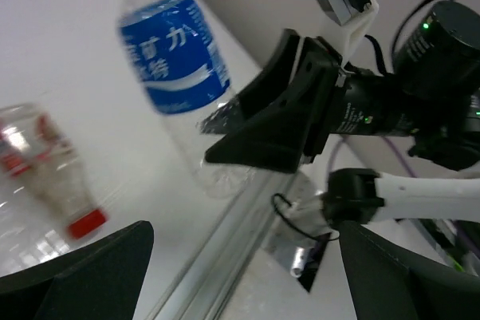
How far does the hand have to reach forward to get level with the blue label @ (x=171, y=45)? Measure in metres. Approx. 0.12 metres.
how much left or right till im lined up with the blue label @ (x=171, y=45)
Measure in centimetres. Best guess: 5 centimetres to the left.
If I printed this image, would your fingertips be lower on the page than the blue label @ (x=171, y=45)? Yes.
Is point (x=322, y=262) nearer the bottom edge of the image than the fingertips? Yes.
